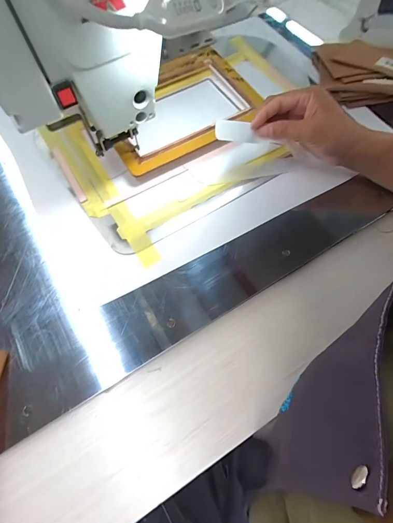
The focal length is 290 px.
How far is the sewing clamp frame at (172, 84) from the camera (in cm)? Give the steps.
Edge pixels: (116, 150), (240, 74)
Real size ≈ 21.6 cm
Apparent size = √((240 - 116)² + (150 - 74)²) = 145 px
Distance = focal length · real size / apparent size = 290 · 21.6 / 145 = 43.2 cm
